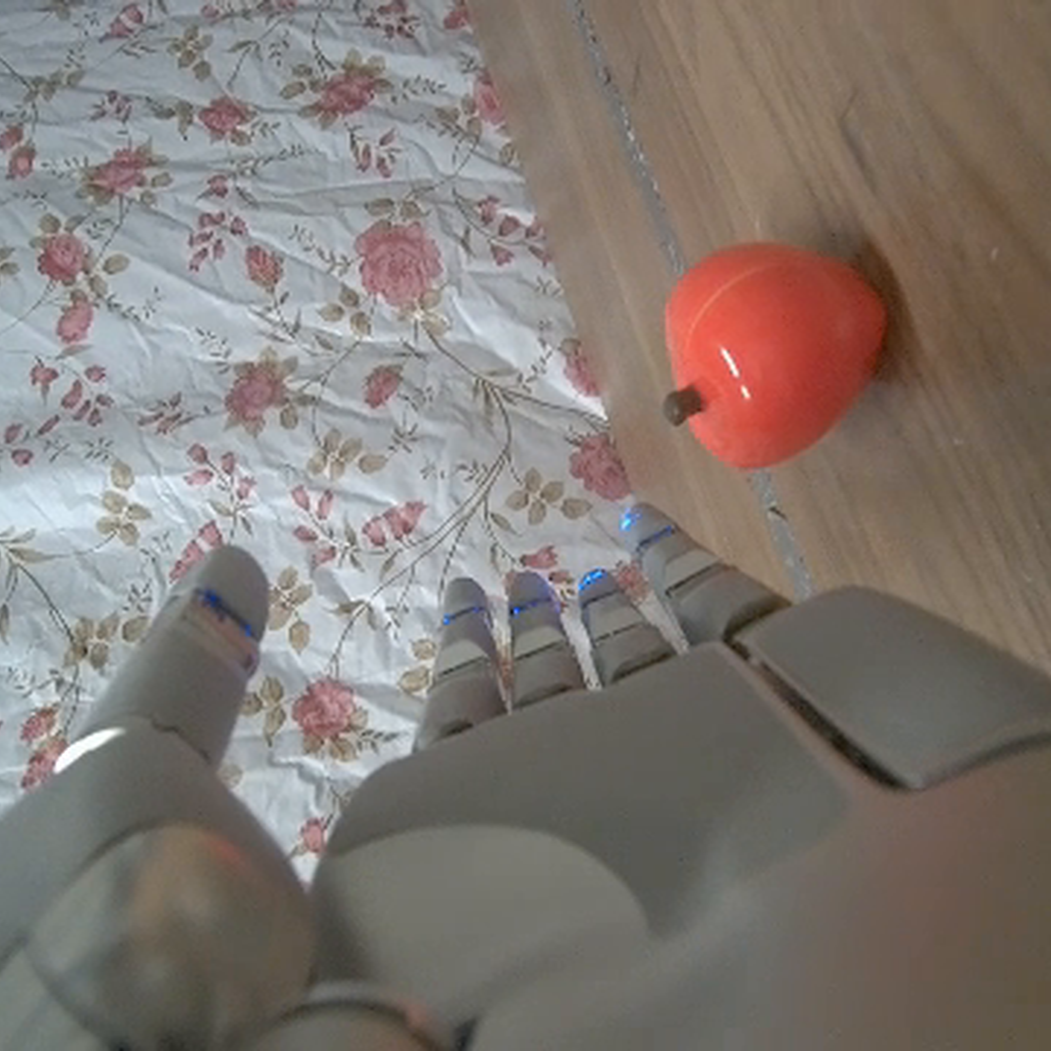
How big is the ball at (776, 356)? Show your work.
Physical span ≈ 5.7 cm
Endpoints: (677, 281), (847, 409)
Span in the image = √((847 - 677)² + (409 - 281)²) = 213 px
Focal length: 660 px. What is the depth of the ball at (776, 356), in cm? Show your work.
Depth = focal length · physical span / span in the image = 660 · 5.7 / 213 = 17.7 cm
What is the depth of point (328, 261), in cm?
62.3
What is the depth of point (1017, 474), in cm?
15.4
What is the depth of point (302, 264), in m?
0.62
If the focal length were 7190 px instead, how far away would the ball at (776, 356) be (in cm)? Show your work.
Depth = focal length · physical span / span in the image = 7190 · 5.7 / 213 = 192.4 cm
